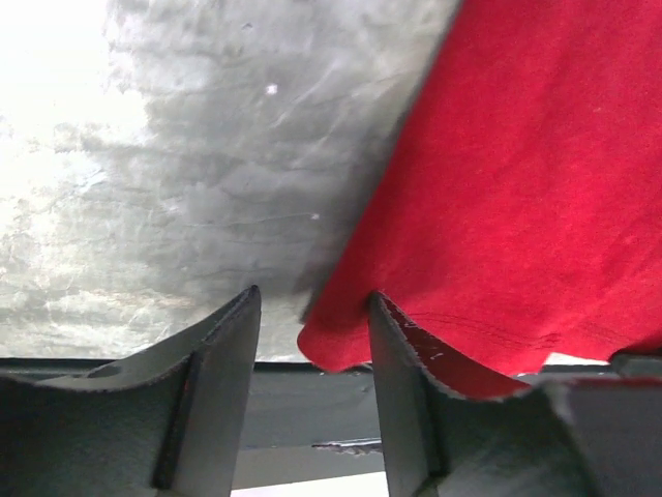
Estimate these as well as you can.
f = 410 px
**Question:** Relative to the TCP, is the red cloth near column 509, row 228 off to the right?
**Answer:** yes

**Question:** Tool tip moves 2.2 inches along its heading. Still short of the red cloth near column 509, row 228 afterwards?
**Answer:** no

